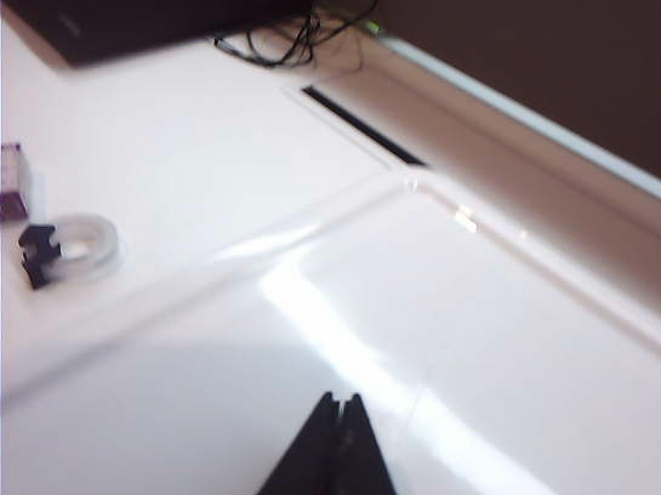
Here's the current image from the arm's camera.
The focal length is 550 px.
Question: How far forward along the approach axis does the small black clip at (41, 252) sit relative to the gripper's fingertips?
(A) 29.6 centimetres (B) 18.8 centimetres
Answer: B

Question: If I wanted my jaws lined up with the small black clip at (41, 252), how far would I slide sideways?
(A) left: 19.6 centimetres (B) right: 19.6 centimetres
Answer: A

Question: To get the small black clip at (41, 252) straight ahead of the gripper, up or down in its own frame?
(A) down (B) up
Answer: A

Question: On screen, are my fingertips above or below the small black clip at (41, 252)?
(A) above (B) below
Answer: B

